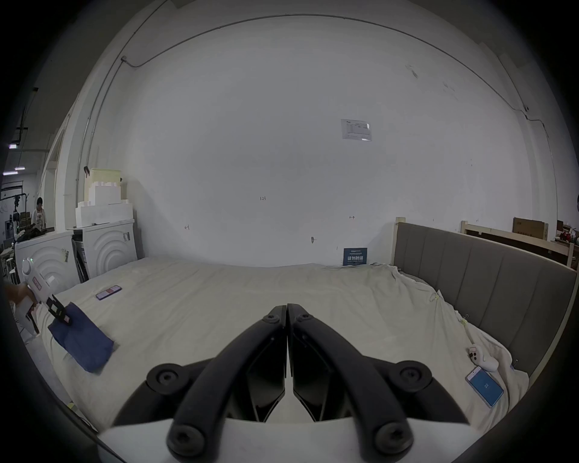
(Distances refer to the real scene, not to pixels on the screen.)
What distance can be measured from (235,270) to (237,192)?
0.539 meters

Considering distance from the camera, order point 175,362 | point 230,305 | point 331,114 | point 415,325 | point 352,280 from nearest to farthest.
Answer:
point 175,362
point 415,325
point 230,305
point 352,280
point 331,114

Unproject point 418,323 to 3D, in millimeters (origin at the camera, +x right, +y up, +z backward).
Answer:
(443, -318, -428)

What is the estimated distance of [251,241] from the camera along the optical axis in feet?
3.947

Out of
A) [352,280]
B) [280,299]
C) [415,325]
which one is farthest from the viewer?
[352,280]

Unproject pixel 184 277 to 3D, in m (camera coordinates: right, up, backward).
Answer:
(-0.632, -0.271, -0.876)

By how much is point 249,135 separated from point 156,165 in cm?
92.7

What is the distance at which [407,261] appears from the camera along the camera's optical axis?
33.63 inches

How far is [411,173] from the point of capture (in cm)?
105.6

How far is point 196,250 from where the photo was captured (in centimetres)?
124.4

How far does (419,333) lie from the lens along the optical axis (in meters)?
0.380

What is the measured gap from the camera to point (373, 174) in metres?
1.085

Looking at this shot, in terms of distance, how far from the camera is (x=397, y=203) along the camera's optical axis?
3.607 ft

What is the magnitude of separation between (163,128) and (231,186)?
38.40 inches

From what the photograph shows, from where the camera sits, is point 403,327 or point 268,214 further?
point 268,214

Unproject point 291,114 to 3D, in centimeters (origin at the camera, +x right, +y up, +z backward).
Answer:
(1.1, 84.5, -105.3)

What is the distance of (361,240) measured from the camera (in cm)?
115.5

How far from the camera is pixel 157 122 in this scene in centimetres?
110.2

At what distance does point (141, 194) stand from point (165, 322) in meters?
1.423

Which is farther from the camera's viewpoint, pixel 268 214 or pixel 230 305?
pixel 268 214

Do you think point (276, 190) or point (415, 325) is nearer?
point (415, 325)

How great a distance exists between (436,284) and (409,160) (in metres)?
0.960

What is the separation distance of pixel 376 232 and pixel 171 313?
4.239 ft
